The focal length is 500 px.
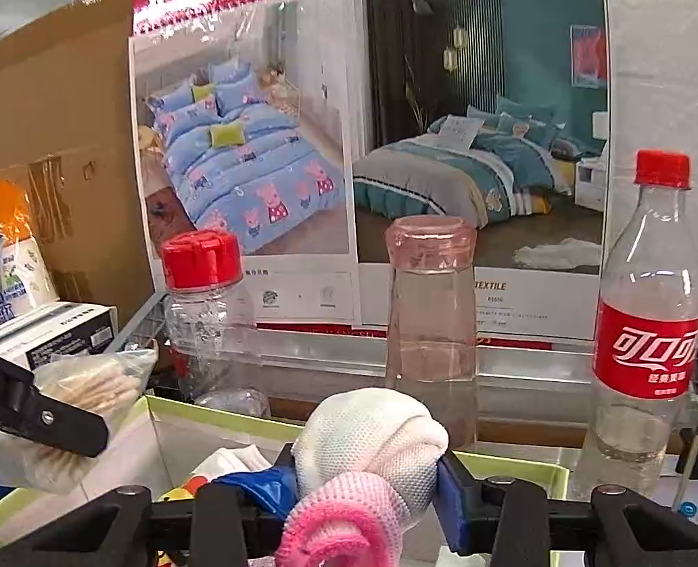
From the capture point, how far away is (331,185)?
39.3cm

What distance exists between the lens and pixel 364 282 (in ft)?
1.35

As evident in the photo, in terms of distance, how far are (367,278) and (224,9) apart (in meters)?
0.26

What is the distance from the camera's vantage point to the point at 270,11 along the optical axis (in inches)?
14.43

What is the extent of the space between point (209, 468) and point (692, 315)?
0.931ft

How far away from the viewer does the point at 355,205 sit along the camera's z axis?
396 mm

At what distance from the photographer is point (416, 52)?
1.137 feet

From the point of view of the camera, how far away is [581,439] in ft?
1.11

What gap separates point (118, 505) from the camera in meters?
0.08

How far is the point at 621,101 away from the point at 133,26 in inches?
16.90

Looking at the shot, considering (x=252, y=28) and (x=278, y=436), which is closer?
(x=278, y=436)

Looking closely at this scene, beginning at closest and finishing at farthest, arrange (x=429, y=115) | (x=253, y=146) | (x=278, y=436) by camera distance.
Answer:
(x=278, y=436) → (x=429, y=115) → (x=253, y=146)

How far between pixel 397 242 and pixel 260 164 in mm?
180

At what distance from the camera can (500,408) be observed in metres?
0.34

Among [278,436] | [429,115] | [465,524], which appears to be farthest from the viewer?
[429,115]

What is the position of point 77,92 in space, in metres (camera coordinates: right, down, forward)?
(-0.287, -0.208, 0.453)

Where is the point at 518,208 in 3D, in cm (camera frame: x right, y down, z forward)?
(12.6, -5.8, 36.2)

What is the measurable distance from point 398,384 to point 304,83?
24.0 centimetres

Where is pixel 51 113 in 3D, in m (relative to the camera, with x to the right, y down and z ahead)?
(-0.331, -0.197, 0.471)

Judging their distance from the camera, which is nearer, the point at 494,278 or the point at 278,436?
the point at 278,436

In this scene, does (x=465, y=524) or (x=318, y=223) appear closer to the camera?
(x=465, y=524)

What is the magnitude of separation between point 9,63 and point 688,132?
70.7 centimetres

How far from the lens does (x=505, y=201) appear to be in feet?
1.19
